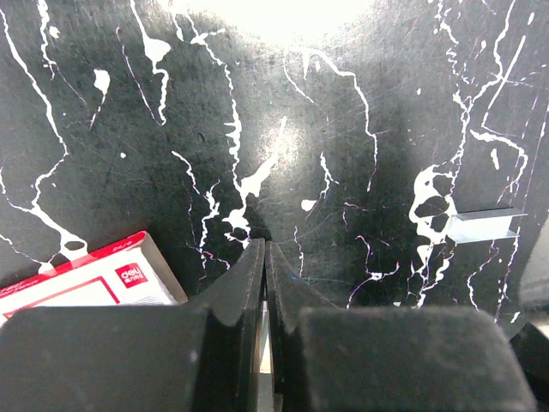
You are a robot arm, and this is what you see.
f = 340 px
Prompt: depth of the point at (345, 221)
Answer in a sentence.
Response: The point at (345, 221) lies at roughly 6.0 in from the camera.

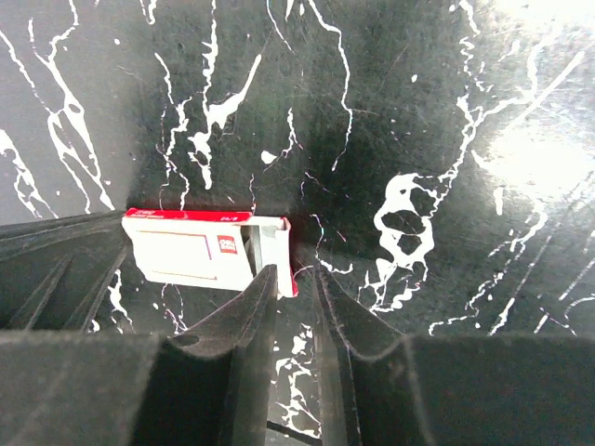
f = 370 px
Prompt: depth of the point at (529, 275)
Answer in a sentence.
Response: The point at (529, 275) lies at roughly 5.7 in from the camera.

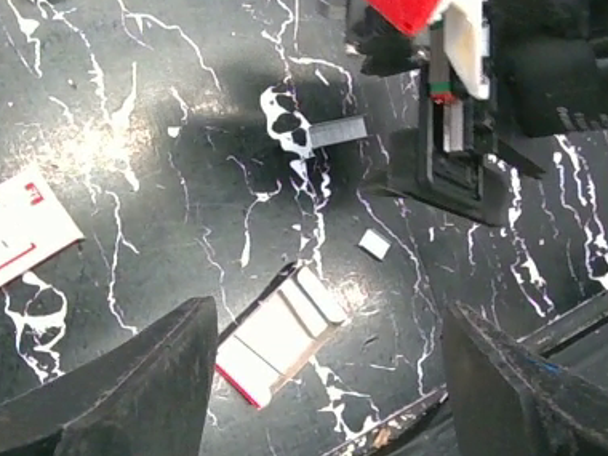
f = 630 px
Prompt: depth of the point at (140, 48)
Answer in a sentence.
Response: The point at (140, 48) lies at roughly 12.8 in from the camera.

